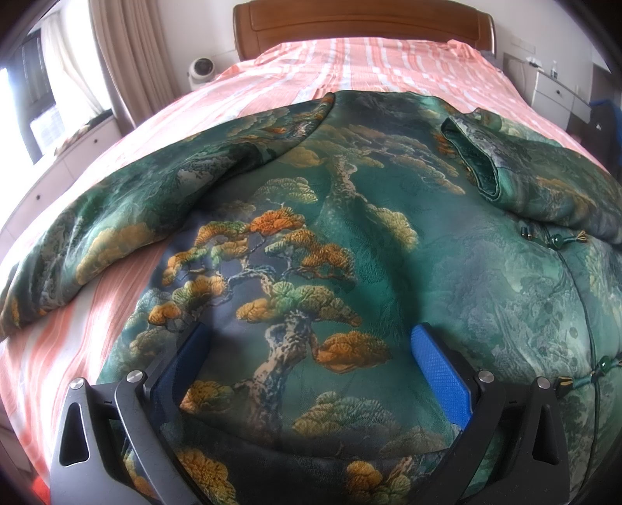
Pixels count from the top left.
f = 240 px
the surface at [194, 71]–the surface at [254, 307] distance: 2020 mm
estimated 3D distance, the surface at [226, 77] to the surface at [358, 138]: 1333 mm
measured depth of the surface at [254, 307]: 95 mm
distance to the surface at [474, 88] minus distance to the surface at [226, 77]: -438 mm
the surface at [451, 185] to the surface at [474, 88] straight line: 905 mm
